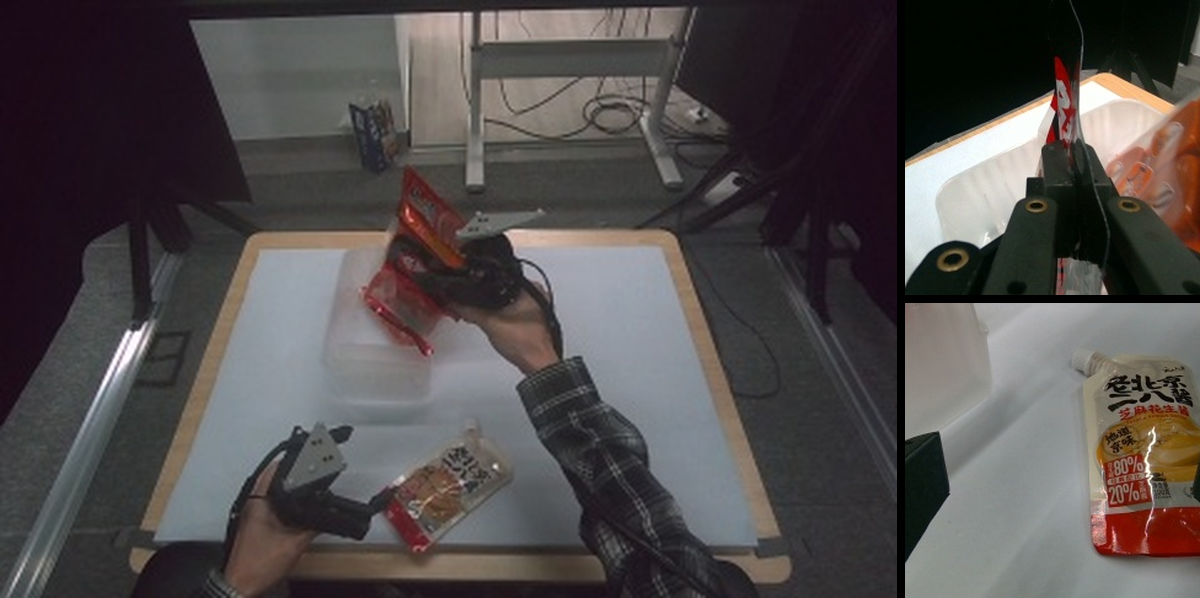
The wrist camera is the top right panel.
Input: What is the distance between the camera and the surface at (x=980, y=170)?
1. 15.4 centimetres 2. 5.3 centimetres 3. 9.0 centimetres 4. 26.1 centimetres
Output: 4
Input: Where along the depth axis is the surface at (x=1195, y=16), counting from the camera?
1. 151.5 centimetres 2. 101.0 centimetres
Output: 1
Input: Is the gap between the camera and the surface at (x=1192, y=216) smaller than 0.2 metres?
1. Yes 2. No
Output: 1
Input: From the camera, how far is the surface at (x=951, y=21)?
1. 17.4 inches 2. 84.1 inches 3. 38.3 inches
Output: 3
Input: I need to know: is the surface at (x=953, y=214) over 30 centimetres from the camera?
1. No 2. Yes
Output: 1
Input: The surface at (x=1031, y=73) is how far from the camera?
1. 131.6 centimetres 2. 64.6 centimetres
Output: 1
